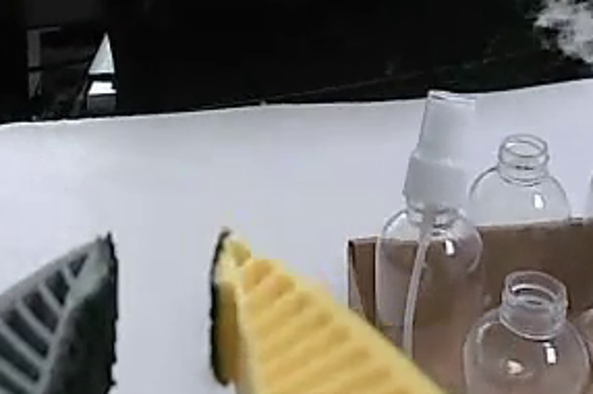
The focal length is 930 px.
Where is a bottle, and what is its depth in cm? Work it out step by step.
Position in the image: (527, 359)
Edges: (465, 390), (587, 390)
Apparent size = 587 - 465 = 122 px
Real size: about 3.8 cm
Depth = focal length * real size / apparent size = 930 * 3.8 / 122 = 29.0 cm
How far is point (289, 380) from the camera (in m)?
0.102
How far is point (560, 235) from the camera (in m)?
0.392
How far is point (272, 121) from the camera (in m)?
0.649
